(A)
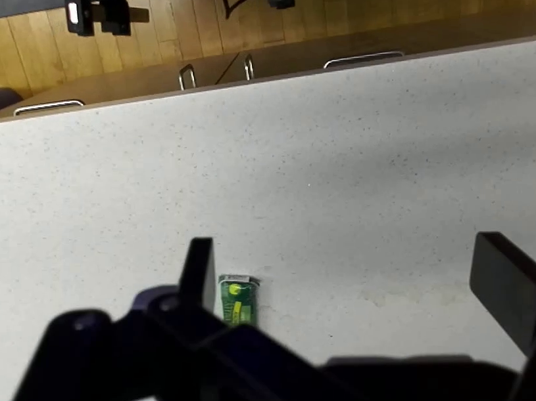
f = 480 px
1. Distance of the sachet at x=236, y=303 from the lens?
62.5 cm
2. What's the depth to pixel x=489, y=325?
63.6 cm
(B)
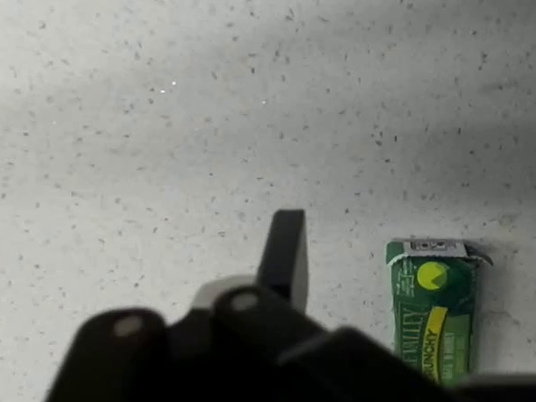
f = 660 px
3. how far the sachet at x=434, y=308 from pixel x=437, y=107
10.7 cm
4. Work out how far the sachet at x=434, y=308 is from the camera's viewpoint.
33.8 cm
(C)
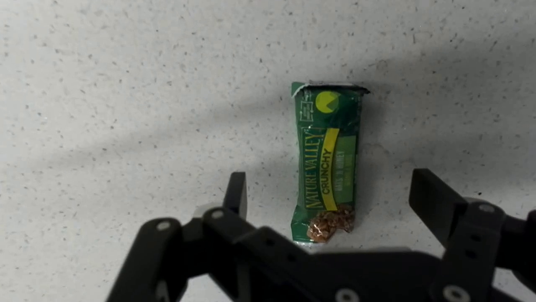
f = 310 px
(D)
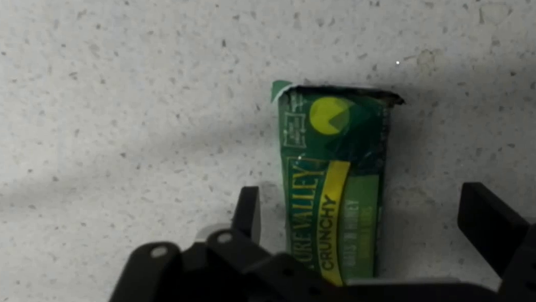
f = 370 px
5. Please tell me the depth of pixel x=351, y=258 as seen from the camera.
16.0 cm
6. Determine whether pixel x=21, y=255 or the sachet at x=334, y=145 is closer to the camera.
The sachet at x=334, y=145
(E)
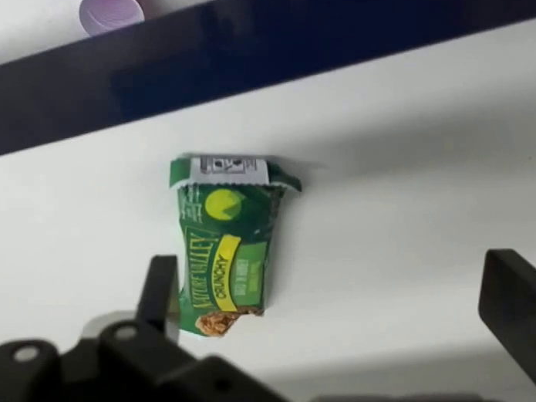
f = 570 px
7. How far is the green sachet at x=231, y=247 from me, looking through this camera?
25.0 cm
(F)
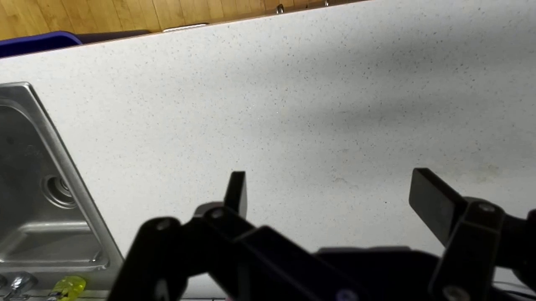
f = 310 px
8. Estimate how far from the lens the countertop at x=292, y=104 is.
50.2 cm
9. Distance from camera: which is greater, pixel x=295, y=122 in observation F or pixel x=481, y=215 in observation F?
Pixel x=295, y=122 in observation F
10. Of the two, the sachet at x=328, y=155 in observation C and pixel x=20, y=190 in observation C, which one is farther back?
Pixel x=20, y=190 in observation C
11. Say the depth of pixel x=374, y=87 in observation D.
15.2 cm
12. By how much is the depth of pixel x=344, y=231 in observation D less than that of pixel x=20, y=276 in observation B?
22.0 cm
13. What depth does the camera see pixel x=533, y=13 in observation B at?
27.4 cm
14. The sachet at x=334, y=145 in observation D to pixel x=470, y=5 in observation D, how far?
7.4 cm
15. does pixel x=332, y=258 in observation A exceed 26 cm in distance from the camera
Yes
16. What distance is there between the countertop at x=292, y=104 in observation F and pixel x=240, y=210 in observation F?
38.7 cm
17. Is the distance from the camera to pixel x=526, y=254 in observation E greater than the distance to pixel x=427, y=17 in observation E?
Yes
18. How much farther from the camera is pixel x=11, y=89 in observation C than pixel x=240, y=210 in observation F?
8.7 cm
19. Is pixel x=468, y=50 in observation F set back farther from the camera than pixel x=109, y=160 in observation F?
No
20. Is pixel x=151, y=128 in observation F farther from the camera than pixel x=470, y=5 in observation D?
Yes
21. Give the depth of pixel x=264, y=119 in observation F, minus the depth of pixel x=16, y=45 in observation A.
-93.9 cm
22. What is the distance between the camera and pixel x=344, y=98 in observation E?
21.6 cm
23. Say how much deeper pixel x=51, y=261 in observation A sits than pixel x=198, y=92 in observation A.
8.8 cm
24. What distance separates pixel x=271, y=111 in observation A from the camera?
53.5 cm
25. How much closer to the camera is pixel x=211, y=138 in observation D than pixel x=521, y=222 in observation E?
10.8 cm
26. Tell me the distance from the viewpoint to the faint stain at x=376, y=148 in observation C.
22.8 cm
